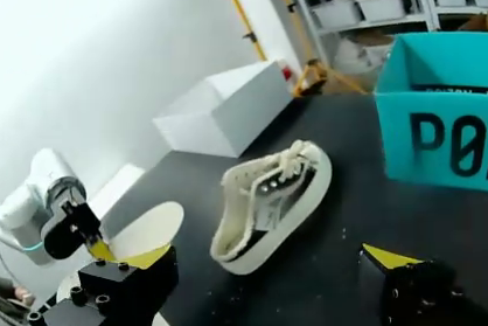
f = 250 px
width of the shoe @ column 273, row 191 in scene (meters) ... 0.138
range to the shoe @ column 273, row 191 (meters) ... 0.354
depth to the teal box (meters) ... 0.226
the shoe @ column 273, row 191 / the teal box @ column 462, row 120 distance (meters) ... 0.275
